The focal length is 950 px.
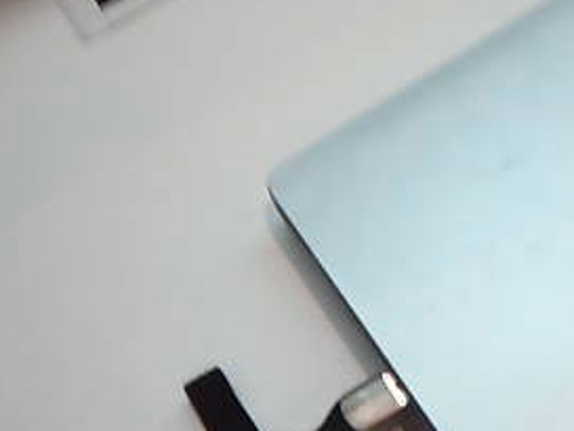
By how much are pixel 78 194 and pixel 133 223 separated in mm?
29

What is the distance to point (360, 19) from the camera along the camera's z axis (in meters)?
0.37

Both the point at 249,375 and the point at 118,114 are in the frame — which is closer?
the point at 249,375

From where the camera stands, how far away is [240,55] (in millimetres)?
374

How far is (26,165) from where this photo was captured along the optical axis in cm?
37.2

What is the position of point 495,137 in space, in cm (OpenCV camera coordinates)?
(6.5, -2.4, 29.5)

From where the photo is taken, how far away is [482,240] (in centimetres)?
27.6

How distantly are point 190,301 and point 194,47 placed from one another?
117 mm

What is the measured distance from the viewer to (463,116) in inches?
11.93

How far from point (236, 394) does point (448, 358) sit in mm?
70

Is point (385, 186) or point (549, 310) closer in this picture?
point (549, 310)

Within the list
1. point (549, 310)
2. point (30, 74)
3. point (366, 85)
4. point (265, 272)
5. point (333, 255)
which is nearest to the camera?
point (549, 310)

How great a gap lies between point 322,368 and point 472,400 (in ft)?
0.18

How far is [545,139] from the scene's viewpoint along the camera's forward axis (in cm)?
29.0

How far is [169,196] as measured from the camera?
0.34 metres

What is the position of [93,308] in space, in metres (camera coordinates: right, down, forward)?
(-0.065, 0.031, 0.326)

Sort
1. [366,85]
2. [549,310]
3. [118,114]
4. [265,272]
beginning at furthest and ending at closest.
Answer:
[118,114] > [366,85] > [265,272] > [549,310]

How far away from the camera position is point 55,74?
0.40m

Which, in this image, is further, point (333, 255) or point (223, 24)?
point (223, 24)

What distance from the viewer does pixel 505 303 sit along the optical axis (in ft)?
0.86

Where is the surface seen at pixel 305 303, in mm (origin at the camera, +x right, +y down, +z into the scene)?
(6, 28, 305)

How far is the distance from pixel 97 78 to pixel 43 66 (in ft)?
0.10

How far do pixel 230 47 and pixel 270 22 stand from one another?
0.02 m
